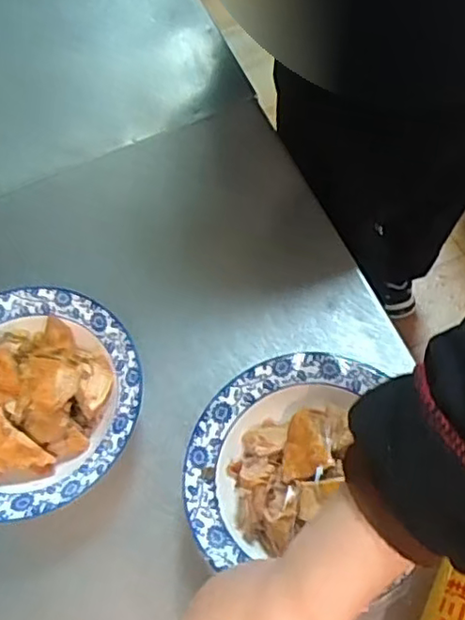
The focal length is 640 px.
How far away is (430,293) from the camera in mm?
1298

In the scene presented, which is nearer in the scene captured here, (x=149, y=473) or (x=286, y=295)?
(x=149, y=473)

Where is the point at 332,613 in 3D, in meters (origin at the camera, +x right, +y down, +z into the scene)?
(0.048, 0.144, 0.299)

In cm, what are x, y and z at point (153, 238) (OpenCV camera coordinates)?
(-7.0, -6.5, 59.4)

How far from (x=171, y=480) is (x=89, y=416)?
0.080 m

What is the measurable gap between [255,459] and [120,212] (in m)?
0.274

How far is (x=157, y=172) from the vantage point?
60.8cm

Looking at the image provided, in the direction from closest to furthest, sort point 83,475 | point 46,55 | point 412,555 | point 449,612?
point 412,555, point 449,612, point 83,475, point 46,55

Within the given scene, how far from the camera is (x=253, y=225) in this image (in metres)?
0.581

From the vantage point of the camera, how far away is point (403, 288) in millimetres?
1212

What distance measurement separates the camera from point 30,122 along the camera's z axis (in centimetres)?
67.7

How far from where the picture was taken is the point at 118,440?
45.7cm

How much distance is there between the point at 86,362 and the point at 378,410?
0.823 feet

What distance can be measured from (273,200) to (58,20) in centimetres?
33.3

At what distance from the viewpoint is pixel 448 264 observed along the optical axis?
4.368 ft

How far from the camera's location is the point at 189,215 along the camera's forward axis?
0.599 metres

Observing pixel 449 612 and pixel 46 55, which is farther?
pixel 46 55

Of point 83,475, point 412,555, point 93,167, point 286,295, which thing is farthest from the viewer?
point 93,167

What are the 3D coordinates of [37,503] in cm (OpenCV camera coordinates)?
(-13.2, 13.2, 44.6)

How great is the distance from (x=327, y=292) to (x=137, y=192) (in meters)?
0.202

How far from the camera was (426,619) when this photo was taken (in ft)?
1.236

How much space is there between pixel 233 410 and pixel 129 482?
4.24 inches
